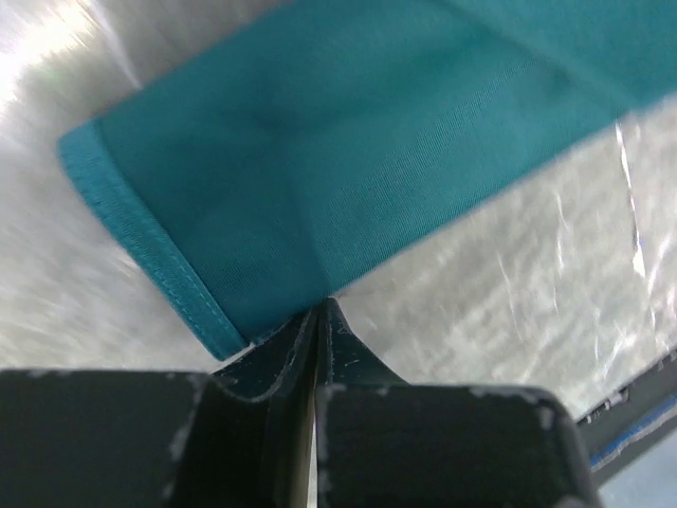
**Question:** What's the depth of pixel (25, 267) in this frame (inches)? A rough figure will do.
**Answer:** It's 4 in away.

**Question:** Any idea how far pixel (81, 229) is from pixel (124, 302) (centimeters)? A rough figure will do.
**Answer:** Around 3 cm, point to point.

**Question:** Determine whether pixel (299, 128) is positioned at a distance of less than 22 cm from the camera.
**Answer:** Yes.

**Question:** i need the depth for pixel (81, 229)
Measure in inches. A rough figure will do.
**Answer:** 4 in, roughly.

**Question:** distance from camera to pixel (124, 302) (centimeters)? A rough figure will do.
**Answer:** The camera is 13 cm from pixel (124, 302).

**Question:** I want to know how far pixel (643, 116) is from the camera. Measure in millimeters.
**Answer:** The camera is 163 mm from pixel (643, 116).

